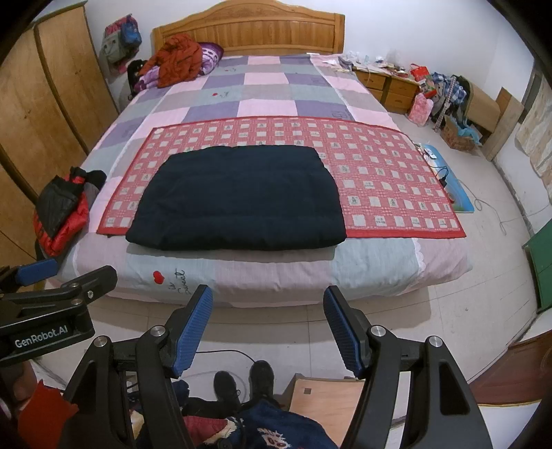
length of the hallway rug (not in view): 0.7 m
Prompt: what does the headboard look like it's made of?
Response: light brown wood

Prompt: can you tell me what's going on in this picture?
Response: a gripper is held out in a bedroom, facing a bed with a checked cover, a red and white patterned cloth and a dark folded fabric laid on top.

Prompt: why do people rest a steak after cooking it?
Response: resting lets the juices settle back into the meat so fewer run out when you cut it.

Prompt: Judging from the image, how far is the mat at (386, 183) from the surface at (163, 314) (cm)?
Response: 119.9 centimeters

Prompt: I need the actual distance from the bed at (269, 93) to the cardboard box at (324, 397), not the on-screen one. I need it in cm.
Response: 157.1 centimeters

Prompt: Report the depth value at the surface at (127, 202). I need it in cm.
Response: 67.9 centimeters

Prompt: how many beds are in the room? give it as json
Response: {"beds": 1}

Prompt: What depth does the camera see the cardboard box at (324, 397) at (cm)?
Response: 53.7 centimeters

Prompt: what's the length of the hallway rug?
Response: the hallway rug is 0.7 m long.

